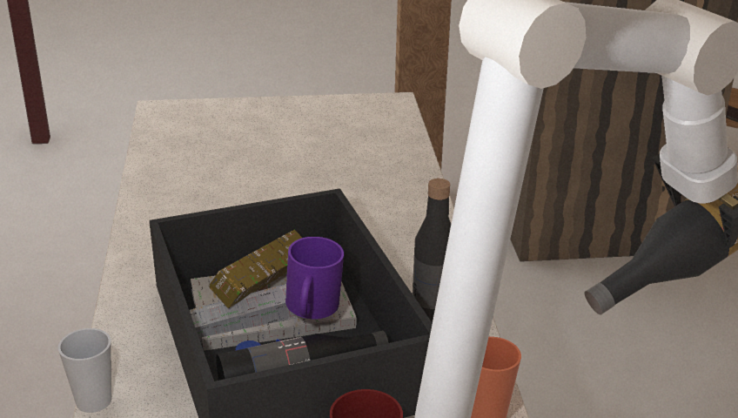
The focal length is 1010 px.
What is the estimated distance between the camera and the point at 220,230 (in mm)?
1537

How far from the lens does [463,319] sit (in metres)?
0.906

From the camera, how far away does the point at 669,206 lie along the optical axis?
2.770 metres

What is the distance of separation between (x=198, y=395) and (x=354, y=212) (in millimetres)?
399

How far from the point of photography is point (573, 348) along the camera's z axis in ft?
8.155

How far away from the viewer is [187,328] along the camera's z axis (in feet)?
4.184

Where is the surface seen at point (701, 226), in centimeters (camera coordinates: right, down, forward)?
(35.0, 1.9, 106.1)

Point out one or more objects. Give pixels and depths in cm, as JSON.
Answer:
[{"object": "mug", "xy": [313, 282], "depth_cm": 135.5}, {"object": "cup", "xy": [496, 381], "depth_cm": 124.7}, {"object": "bottle", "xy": [668, 252], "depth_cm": 106.3}]

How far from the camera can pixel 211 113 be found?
2.091m

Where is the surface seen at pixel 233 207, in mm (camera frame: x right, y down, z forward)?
(-206, -2, 1533)

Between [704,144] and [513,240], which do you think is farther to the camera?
[513,240]

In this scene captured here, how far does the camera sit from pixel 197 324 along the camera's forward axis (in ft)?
4.611

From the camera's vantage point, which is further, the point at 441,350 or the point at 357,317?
the point at 357,317

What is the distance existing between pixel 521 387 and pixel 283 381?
125.5 cm

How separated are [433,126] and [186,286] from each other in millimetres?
1543

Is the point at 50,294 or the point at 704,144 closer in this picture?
the point at 704,144

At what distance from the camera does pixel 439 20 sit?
9.215ft

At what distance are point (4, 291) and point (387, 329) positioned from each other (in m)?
1.567
